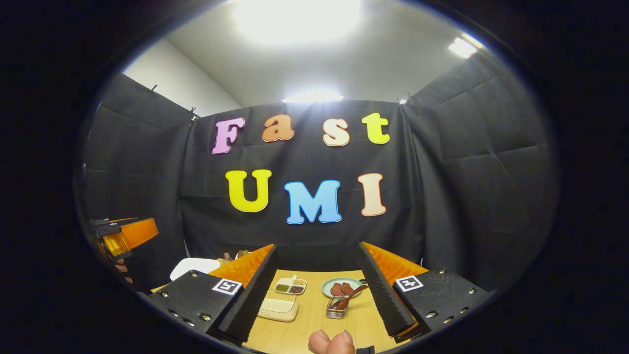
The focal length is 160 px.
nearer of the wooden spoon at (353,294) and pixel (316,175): The wooden spoon at (353,294).
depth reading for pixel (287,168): 100.8 centimetres.
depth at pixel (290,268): 91.1 centimetres.
